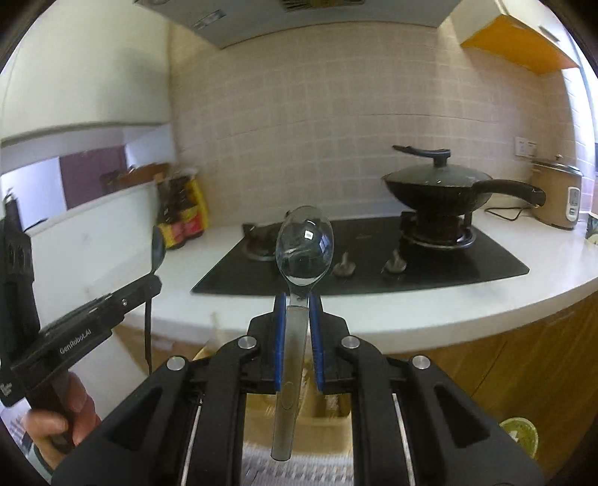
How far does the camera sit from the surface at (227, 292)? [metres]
about 0.430 m
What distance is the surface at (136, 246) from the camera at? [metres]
about 0.644 m
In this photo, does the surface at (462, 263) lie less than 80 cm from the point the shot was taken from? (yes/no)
yes
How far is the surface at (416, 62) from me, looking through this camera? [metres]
about 0.560 m
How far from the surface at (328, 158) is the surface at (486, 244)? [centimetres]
about 58.4 cm
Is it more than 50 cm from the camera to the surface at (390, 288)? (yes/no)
no
